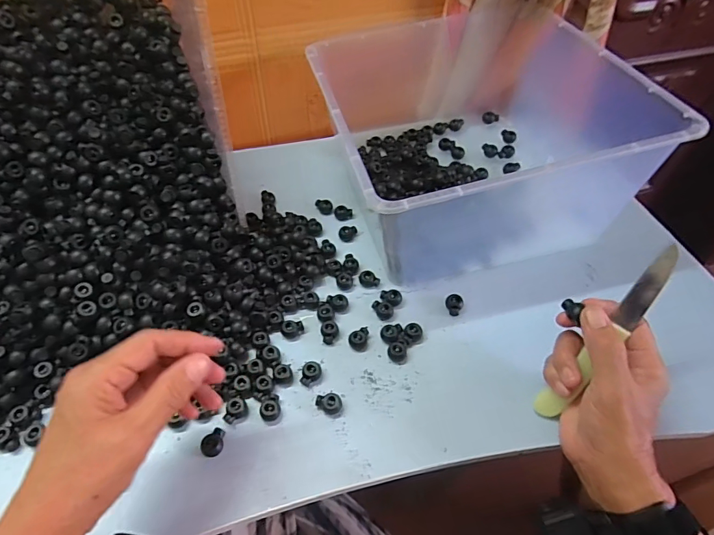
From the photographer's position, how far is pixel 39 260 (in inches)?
14.69

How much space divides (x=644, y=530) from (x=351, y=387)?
230 mm

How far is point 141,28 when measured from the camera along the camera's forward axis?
0.433 m

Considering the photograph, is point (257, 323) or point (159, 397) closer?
point (159, 397)

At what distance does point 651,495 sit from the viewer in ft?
1.023

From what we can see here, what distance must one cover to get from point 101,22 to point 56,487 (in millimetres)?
437

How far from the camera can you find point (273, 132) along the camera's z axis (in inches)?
24.93

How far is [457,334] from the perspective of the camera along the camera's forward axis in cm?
43.8

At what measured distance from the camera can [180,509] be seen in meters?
0.321

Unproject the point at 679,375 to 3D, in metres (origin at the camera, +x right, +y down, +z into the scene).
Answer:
(0.366, 0.123, 0.516)

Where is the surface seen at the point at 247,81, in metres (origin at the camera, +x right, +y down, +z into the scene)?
(-0.144, -0.244, 0.571)

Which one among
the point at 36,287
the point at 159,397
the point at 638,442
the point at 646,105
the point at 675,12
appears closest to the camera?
the point at 159,397

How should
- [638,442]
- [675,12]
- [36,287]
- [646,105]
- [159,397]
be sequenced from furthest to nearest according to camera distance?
[675,12] → [646,105] → [36,287] → [638,442] → [159,397]

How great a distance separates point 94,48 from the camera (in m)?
0.418

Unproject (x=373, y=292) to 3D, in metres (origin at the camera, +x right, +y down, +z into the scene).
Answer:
(0.017, 0.027, 0.467)

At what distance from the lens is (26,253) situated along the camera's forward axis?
1.206 feet

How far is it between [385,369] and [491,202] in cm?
21.5

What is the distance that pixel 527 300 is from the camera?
467 mm

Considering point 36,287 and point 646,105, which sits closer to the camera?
point 36,287

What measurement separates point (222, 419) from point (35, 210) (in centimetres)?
25.8

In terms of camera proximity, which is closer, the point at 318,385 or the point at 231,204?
the point at 318,385

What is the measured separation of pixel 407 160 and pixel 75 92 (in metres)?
0.373

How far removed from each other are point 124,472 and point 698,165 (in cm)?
175.9
